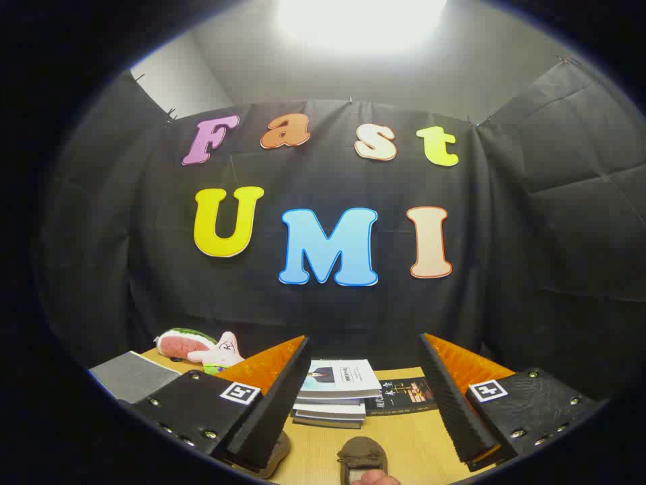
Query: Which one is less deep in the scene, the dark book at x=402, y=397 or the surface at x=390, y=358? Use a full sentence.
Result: Looking at the dark book at x=402, y=397 and the surface at x=390, y=358, the camera sits closer to the dark book at x=402, y=397.
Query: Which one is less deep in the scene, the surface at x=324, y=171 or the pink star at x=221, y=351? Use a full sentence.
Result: Looking at the surface at x=324, y=171 and the pink star at x=221, y=351, the camera sits closer to the pink star at x=221, y=351.
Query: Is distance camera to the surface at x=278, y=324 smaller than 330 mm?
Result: no
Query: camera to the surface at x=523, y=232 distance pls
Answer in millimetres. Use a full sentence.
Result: Looking through the camera, the surface at x=523, y=232 is about 548 mm away.
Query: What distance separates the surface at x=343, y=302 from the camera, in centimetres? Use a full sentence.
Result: Relative to the camera, the surface at x=343, y=302 sits at a depth of 75.9 cm.
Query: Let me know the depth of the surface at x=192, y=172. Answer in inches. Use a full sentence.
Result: Seen from the camera, the surface at x=192, y=172 lies at a depth of 35.3 in.
